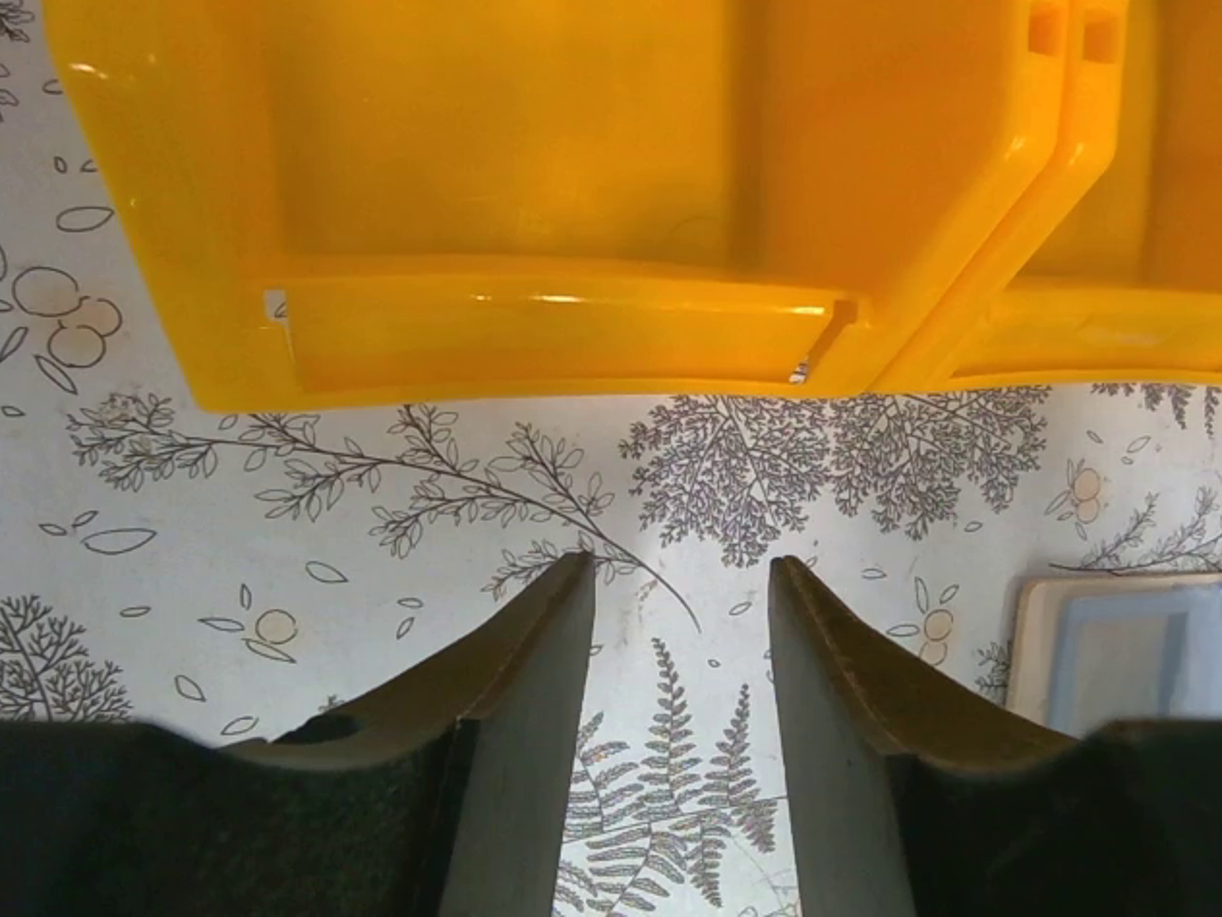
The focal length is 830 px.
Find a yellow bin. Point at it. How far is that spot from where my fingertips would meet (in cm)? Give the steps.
Where the fingertips would meet: pixel (682, 566), depth ≈ 14.9 cm
Yellow bin: pixel (561, 190), depth ≈ 17.0 cm
Forward = object depth − fingertip depth = 17.0 − 14.9 = 2.1 cm
Right of the fingertips ≈ -2.5 cm
Down from the fingertips ≈ -7.4 cm
Distance = √(forward² + right² + down²) = √(2.1² + (-2.5)² + (-7.4)²) = 8.1 cm
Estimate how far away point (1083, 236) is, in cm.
22.0
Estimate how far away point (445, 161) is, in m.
0.161
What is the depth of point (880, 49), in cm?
14.0
